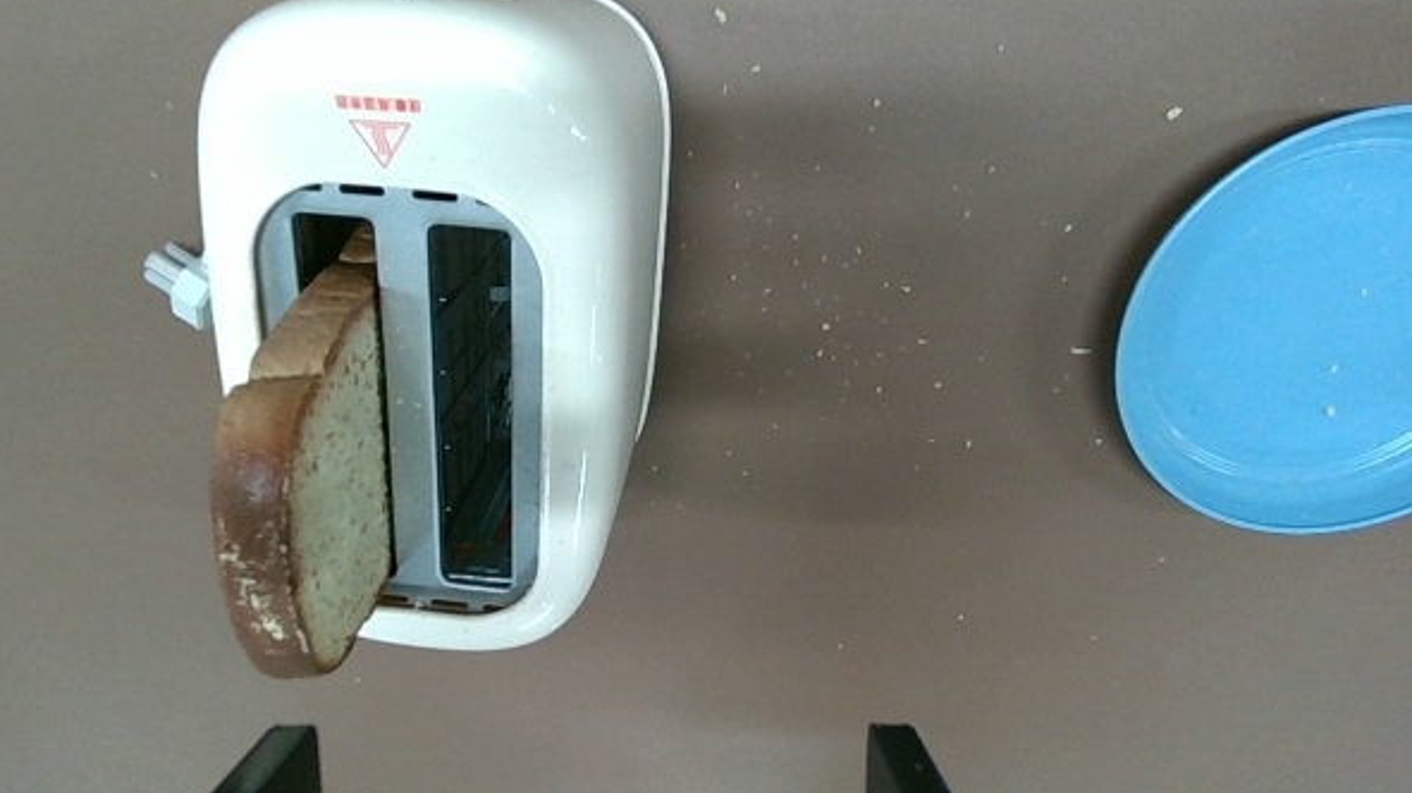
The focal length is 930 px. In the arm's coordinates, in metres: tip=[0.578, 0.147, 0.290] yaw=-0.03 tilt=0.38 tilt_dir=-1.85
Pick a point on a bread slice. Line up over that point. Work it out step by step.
Bread slice: pixel (299, 466)
Going straight down, the gripper lands at: (693, 249)
Error right in the picture ≈ -0.086 m
Error up in the picture ≈ 0.010 m, ignoring height (the point only appears below the landing spot because of the viewpoint)
Picture right, in the arm's axes = (cos(yaw), sin(yaw)) = (cos(-0.03), sin(-0.03)) = (1.000, -0.030)
Picture up, in the arm's axes = (-sin(yaw), cos(yaw)) = (0.030, 1.000)
Move = error right × picture right + error up × picture up = -0.086 × (1.000, -0.030) + 0.010 × (0.030, 1.000) = (-0.086, 0.013) m
New position = tip + move = (0.578, 0.147) + (-0.086, 0.013) = (0.492, 0.160) m
Length of the move = √((-0.086)² + 0.013²) = 0.087 m
Lined up before the move (within 0.02 m)? 0.087 ≥ 0.02, so no
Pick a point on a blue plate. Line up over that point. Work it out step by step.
Blue plate: pixel (1265, 335)
Going straight down, the gripper lands at: (693, 249)
Error right in the picture ≈ 0.261 m
Error up in the picture ≈ -0.036 m
Picture right, in the arm's axes = (cos(yaw), sin(yaw)) = (cos(-0.03), sin(-0.03)) = (1.000, -0.030)
Picture up, in the arm's axes = (-sin(yaw), cos(yaw)) = (0.030, 1.000)
Move = error right × picture right + error up × picture up = 0.261 × (1.000, -0.030) + (-0.036) × (0.030, 1.000) = (0.260, -0.044) m
New position = tip + move = (0.578, 0.147) + (0.260, -0.044) = (0.838, 0.103) m
Length of the move = √(0.260² + (-0.044)²) = 0.264 m
Lined up before the move (within 0.02 m)? 0.264 ≥ 0.02, so no
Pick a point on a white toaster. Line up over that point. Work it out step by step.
White toaster: pixel (474, 111)
Going straight down, the gripper lands at: (693, 249)
Error right in the picture ≈ -0.051 m
Error up in the picture ≈ 0.088 m
Picture right, in the arm's axes = (cos(yaw), sin(yaw)) = (cos(-0.03), sin(-0.03)) = (1.000, -0.030)
Picture up, in the arm's axes = (-sin(yaw), cos(yaw)) = (0.030, 1.000)
Move = error right × picture right + error up × picture up = -0.051 × (1.000, -0.030) + 0.088 × (0.030, 1.000) = (-0.048, 0.090) m
New position = tip + move = (0.578, 0.147) + (-0.048, 0.090) = (0.530, 0.237) m
Length of the move = √((-0.048)² + 0.090²) = 0.102 m
Lined up before the move (within 0.02 m)? 0.102 ≥ 0.02, so no
